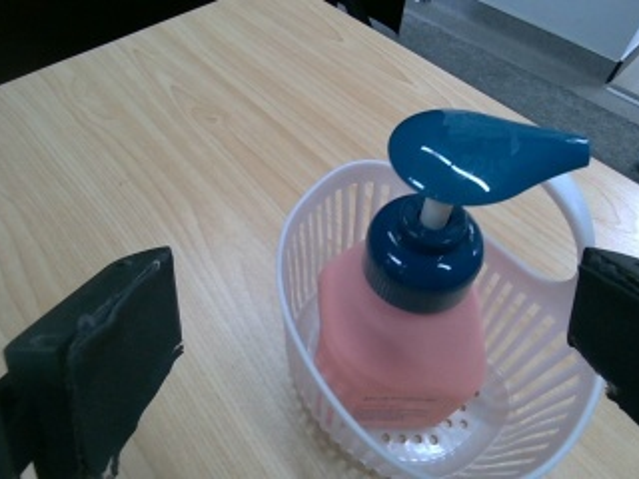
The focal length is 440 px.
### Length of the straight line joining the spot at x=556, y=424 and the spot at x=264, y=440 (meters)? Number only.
0.139

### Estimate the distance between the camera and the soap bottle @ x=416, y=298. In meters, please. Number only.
0.134

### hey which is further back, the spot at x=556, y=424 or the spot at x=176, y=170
spot at x=176, y=170

